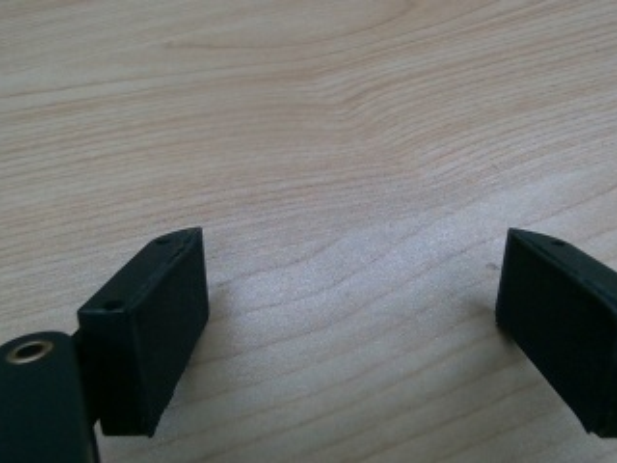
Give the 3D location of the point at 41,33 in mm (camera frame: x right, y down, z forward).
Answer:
(-102, -76, 160)

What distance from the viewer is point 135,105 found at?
0.143 metres

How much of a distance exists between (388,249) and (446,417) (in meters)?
0.045

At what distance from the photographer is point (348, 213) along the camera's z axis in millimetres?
123

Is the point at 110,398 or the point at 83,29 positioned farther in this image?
the point at 83,29

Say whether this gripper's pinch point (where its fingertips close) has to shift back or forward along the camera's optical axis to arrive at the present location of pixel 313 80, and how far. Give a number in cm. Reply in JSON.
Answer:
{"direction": "forward", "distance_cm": 3.4}

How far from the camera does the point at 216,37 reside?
6.21 inches

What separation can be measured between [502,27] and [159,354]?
0.167m

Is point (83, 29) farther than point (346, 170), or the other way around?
point (83, 29)

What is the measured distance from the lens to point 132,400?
6.7 cm

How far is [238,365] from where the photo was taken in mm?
104

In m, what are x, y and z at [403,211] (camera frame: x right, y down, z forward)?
(0.028, -0.006, 0.123)

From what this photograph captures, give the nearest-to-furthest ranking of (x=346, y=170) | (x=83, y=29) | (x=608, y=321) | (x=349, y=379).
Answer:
(x=608, y=321) → (x=349, y=379) → (x=346, y=170) → (x=83, y=29)

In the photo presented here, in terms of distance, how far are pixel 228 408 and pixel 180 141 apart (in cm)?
8.3

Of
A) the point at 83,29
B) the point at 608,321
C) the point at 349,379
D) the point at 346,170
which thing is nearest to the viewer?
the point at 608,321

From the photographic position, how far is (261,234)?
0.120m

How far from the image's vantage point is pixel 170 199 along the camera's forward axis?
0.412 ft

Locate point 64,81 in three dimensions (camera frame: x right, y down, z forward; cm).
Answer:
(-8.6, -5.3, 14.8)

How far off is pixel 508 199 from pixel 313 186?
0.192 ft

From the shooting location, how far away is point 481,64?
0.151 m

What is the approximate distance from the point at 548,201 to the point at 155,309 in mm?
114

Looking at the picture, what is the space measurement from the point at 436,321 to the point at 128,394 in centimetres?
7.5

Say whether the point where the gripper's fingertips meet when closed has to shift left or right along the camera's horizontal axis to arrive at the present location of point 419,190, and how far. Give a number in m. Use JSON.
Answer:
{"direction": "right", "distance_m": 0.023}

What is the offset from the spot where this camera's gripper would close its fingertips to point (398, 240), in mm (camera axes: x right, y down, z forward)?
(15, -5, 6)

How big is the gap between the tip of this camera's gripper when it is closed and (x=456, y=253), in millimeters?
31

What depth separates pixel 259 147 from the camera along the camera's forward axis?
13.4cm

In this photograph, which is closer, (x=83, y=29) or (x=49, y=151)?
(x=49, y=151)
